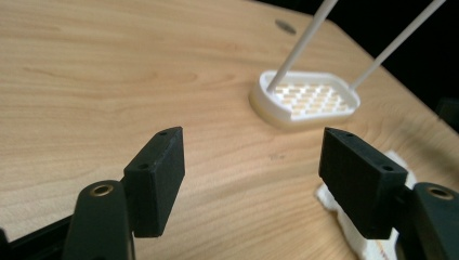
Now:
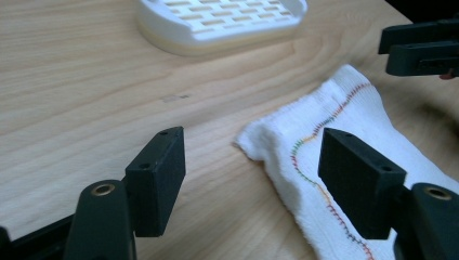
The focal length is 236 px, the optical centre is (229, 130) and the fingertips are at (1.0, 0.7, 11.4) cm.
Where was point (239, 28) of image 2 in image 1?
[315, 113]
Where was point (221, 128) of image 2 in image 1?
[305, 182]
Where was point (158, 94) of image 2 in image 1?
[267, 152]
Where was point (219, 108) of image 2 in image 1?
[302, 168]
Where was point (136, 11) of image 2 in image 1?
[251, 91]
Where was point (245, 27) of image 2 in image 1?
[318, 113]
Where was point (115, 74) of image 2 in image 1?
[241, 134]
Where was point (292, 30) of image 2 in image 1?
[347, 118]
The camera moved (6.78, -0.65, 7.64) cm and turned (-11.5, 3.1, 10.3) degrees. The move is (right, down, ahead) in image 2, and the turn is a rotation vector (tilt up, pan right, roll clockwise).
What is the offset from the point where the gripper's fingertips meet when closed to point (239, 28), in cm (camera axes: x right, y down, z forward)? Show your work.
Match in image 1: (315, 113)
Lens distortion: small
With the camera's turn undone = (315, 113) rotated by (11.5, -3.1, -10.3) degrees = (295, 50)
Disparity in x = 295 - 239 = 56 px
Pixels from centre = 295 - 229 = 66 px
Depth = (focal length · move right - pixels from centre · move ahead) / disparity = (236 · 6.78 - 66 · 7.64) / 56 = (1600.08 - 504.24) / 56 = 1095.84 / 56 = 19.6 cm
Right of the camera = (x - centre x) · depth / focal length = (239 - 229) · 19.6 / 236 = 0.8 cm
Down from the camera = (y - centre y) · depth / focal length = (28 - 130) · 19.6 / 236 = -8.5 cm
From the fingertips = (right, down, depth) - fingertips = (0.8, -8.5, 19.6) - (1.0, 0.7, 11.4) = (-0.2, -9.2, 8.2) cm
Would closing now pinch that exact spot? no
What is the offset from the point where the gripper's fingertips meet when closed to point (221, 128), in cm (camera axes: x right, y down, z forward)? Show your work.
Match in image 1: (305, 182)
Lens distortion: small
With the camera's turn undone = (305, 182) rotated by (11.5, -3.1, -10.3) degrees = (294, 121)
Disparity in x = 294 - 221 = 73 px
Pixels from centre = 294 - 229 = 65 px
Depth = (focal length · move right - pixels from centre · move ahead) / disparity = (236 · 6.78 - 65 · 7.64) / 73 = (1600.08 - 496.6) / 73 = 1103.48 / 73 = 15.1 cm
Right of the camera = (x - centre x) · depth / focal length = (221 - 229) · 15.1 / 236 = -0.5 cm
Down from the camera = (y - centre y) · depth / focal length = (128 - 130) · 15.1 / 236 = -0.1 cm
From the fingertips = (right, down, depth) - fingertips = (-0.5, -0.1, 15.1) - (1.0, 0.7, 11.4) = (-1.5, -0.8, 3.7) cm
Would closing now pinch that exact spot? no
